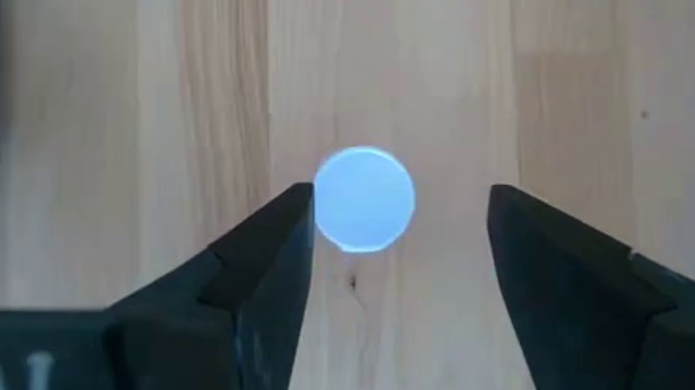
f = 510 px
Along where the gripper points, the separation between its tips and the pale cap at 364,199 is 0.7 inches.
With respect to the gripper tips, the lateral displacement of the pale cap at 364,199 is 0.3 inches to the left.
